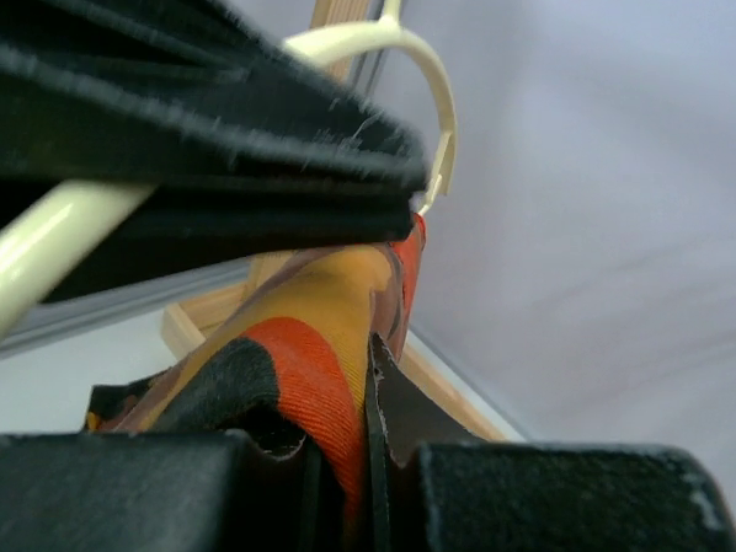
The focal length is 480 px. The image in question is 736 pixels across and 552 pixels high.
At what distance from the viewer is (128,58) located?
0.077m

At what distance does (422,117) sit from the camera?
2.167ft

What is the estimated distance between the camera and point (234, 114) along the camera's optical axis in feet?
0.240

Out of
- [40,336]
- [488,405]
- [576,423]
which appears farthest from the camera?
[488,405]

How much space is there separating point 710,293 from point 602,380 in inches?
6.35

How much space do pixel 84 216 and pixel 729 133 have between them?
0.554m

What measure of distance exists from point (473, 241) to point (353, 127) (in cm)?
59.4

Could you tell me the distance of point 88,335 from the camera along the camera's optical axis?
536mm

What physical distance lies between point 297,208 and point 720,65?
0.525 m

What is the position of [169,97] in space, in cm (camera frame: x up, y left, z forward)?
(2.6, 2.9, 7.0)

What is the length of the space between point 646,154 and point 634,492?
22.01 inches

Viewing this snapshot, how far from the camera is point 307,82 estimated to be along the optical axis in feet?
0.282

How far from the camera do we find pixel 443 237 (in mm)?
684

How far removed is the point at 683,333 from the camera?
0.523 metres

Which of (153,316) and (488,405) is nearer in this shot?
(153,316)

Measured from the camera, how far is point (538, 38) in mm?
536

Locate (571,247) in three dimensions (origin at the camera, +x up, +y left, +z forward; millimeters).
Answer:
(34, -243, 574)

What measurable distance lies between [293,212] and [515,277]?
1.906 feet

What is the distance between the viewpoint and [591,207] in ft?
1.799

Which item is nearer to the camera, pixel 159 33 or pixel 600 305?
pixel 159 33

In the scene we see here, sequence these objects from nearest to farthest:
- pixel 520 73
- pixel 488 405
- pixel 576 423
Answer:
pixel 520 73
pixel 576 423
pixel 488 405

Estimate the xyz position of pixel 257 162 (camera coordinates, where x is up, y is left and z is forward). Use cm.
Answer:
(1.8, 1.7, 7.5)
